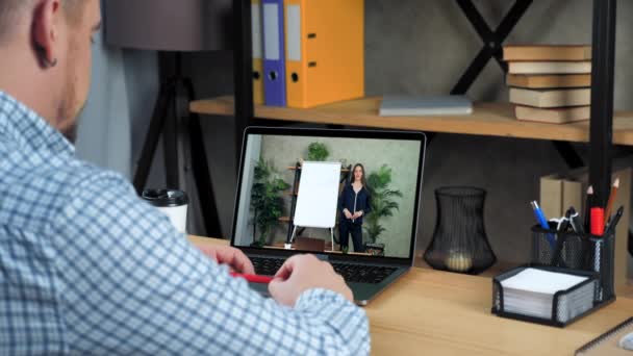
**Question:** What's the straight distance from the white coffee cup at (170,205) over to the laptop keyboard at (339,269)? A rough figure will do. Say it as you would aloud.
**Answer:** Twenty-nine centimetres.

**Question:** What is the direct line distance between the pen holder at (577,255) and the black metal basket at (567,262)? A rough figure will do. Say it as you would aloud.
**Answer:** Two centimetres.

**Question:** What distance separates the pen holder from the camera? A rough figure will do. Say it as you would aloud.
**Answer:** Two hundred eight centimetres.

**Question:** Can I get the width of the laptop? A rough figure will do. Say it as you would aloud.
**Answer:** Twenty-nine centimetres.

